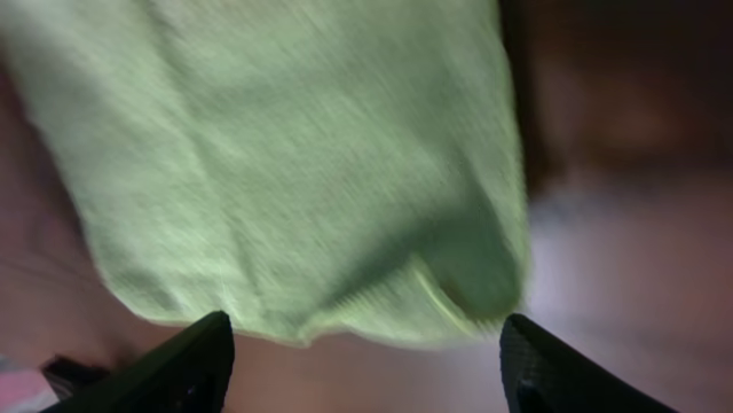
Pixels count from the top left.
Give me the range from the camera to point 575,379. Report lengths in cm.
6.3 cm from the camera.
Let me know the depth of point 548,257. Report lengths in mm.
About 127 mm from the camera.
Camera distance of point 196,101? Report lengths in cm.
It's roughly 17.1 cm from the lens.
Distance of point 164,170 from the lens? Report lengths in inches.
Estimated at 8.1 in.
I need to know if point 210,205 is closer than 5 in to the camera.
No
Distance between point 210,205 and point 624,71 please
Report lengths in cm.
approx 18.4 cm
